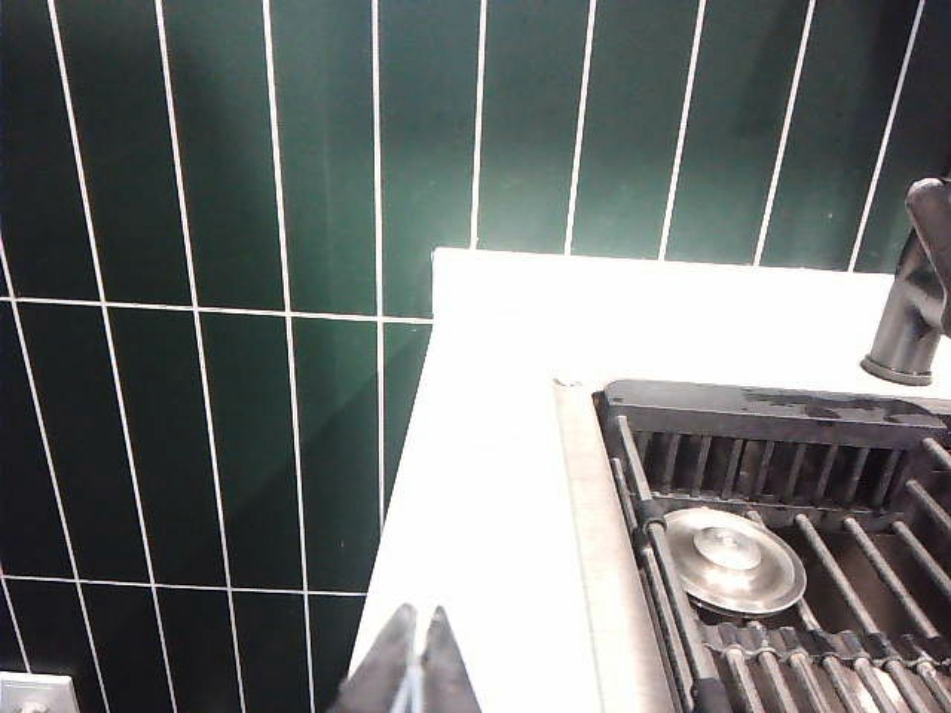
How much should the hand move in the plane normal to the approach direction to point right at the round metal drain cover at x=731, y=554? right by 14.4 cm / down by 20.3 cm
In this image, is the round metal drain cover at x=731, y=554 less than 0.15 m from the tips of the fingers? nope
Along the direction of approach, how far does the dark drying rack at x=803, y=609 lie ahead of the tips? 19.1 cm
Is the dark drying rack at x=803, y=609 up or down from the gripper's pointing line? down
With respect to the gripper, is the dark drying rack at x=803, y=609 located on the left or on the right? right
